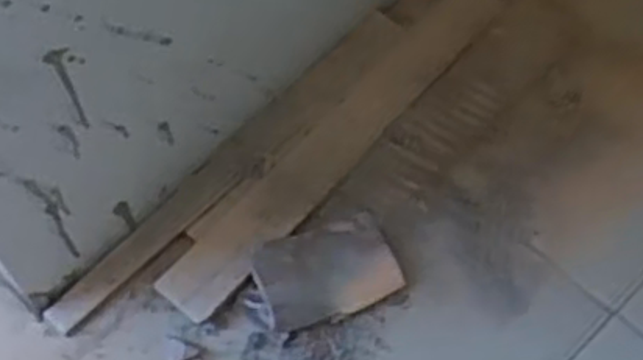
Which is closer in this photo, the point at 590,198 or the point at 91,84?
the point at 91,84

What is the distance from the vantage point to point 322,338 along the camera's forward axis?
583 millimetres

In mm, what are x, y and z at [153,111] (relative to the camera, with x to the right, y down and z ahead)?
(-90, -37, 563)

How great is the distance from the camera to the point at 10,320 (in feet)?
1.987

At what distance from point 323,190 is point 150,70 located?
13.7cm

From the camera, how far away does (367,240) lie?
602mm

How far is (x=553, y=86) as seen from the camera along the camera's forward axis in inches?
25.54

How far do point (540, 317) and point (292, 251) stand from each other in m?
0.147

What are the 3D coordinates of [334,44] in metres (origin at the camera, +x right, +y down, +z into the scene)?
(0.008, -0.085, 0.655)

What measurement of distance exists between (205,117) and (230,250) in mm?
79

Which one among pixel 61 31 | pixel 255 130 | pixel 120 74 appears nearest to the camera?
pixel 61 31

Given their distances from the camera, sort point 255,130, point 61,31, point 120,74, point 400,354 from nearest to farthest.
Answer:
point 61,31 → point 120,74 → point 400,354 → point 255,130

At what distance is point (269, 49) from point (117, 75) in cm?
12.5

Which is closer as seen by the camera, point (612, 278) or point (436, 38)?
point (612, 278)

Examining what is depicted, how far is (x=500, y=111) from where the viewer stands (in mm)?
645

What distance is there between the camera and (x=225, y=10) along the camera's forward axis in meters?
0.556

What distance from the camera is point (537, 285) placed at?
594 mm

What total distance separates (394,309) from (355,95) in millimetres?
139

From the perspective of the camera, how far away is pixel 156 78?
0.547m

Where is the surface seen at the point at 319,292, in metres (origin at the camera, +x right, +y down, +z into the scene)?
(-0.001, 0.064, 0.584)

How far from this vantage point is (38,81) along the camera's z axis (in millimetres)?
474

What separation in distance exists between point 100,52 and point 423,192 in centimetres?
22.1

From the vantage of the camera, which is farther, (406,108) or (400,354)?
(406,108)
